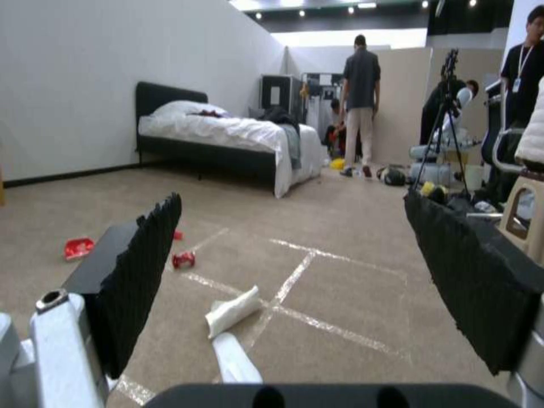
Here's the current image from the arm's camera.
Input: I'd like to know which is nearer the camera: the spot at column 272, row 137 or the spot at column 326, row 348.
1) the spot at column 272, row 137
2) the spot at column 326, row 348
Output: 2
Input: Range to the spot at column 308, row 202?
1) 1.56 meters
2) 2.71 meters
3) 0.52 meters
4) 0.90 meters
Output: 2
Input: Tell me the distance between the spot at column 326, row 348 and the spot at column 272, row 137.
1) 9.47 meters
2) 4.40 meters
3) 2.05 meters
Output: 3
